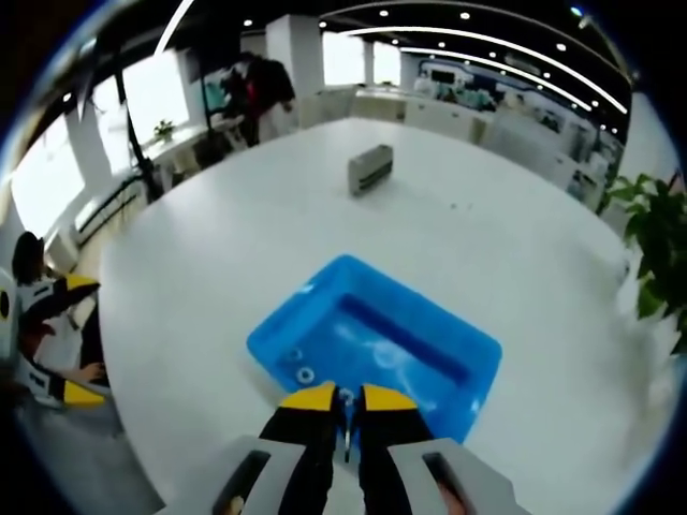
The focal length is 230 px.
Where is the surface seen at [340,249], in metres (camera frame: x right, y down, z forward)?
(-0.007, -0.033, 0.297)

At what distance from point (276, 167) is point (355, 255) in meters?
0.368

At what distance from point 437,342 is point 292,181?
40.6cm

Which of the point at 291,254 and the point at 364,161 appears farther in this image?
the point at 364,161

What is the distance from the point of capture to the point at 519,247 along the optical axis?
0.297 m

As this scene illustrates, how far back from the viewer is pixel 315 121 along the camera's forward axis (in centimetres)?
310.7

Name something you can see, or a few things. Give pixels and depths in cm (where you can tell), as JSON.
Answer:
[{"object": "tweezers", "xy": [347, 442]}, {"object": "blue container", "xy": [419, 359], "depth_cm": 19.6}]

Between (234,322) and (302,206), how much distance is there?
8.92 inches

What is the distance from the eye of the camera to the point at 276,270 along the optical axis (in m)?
0.276

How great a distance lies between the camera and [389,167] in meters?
0.405

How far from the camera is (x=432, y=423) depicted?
156 mm

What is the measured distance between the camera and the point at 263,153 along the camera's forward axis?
23.35 inches

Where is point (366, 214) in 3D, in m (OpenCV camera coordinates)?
(0.032, -0.095, 0.348)

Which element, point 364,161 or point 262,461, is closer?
point 262,461

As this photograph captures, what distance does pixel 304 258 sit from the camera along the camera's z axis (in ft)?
0.949

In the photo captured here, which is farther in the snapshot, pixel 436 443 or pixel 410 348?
pixel 410 348

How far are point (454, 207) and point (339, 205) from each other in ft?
0.675

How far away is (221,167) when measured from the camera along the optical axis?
555 millimetres
